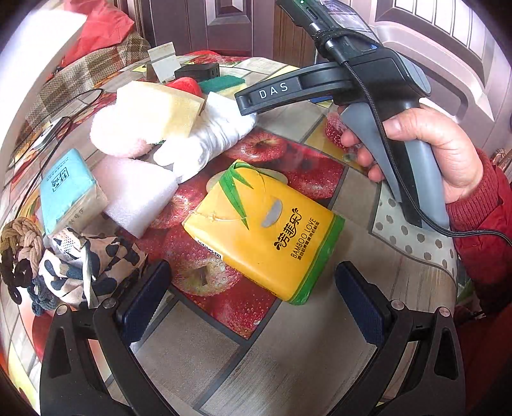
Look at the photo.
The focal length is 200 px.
Operator: Say the depth of the white foam block near (x=138, y=192). In centimetres, please. A rough figure will do.
Robot: 12 centimeters
Operator: Check whether the yellow tissue pack near (x=266, y=230) measures more than 4 centimeters from side to side. True or false?
Robot: True
Operator: Work out how far the fruit-print tablecloth near (x=320, y=336) is from the camera's viewpoint. In centimetres, please. A rough figure will do.
Robot: 9 centimeters
Operator: whats closer to the camera the rolled white cloth near (x=211, y=134) or the yellow tissue pack near (x=266, y=230)
Robot: The yellow tissue pack
